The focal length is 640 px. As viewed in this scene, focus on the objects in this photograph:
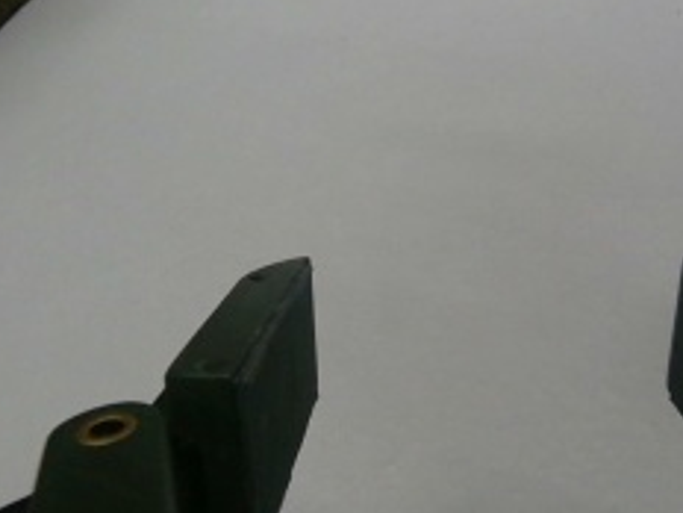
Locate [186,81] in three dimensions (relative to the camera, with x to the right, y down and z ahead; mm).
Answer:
(-68, -78, 302)

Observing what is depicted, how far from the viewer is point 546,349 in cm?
18.0

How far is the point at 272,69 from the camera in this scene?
28.8 cm

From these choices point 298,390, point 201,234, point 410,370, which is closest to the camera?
point 298,390

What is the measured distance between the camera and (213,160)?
26.8 cm

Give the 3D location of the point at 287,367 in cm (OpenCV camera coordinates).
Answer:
(-0.7, 1.5, 8.9)

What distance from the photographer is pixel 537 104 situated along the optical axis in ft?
0.757

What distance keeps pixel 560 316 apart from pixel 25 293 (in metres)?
0.199

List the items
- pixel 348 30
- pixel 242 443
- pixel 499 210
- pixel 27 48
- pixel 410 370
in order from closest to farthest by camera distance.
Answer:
pixel 242 443
pixel 410 370
pixel 499 210
pixel 348 30
pixel 27 48

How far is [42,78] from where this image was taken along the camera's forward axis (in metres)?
0.337

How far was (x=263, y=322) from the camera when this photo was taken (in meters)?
0.085

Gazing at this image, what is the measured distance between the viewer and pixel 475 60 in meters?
0.253

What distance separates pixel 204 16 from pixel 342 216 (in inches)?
6.08

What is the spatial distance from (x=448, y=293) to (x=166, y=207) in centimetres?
12.2

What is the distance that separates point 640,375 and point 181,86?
0.230 m

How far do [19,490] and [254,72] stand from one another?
0.602ft

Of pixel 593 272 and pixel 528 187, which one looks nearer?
pixel 593 272

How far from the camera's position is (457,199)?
219mm

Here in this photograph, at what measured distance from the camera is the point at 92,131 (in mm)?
302

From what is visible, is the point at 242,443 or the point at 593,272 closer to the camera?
the point at 242,443

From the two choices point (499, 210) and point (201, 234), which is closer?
point (499, 210)

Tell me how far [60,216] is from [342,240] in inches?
4.94

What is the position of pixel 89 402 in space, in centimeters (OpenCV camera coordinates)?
(-8.2, 4.8, 22.3)
